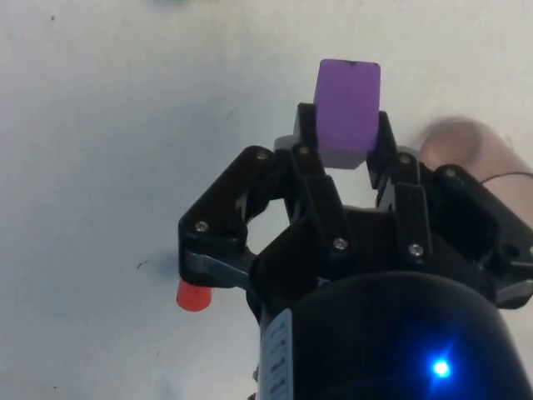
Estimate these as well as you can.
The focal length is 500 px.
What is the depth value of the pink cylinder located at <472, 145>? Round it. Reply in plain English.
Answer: About 15 in from the camera.
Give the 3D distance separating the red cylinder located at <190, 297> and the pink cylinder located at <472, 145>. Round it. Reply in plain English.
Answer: roughly 10 in
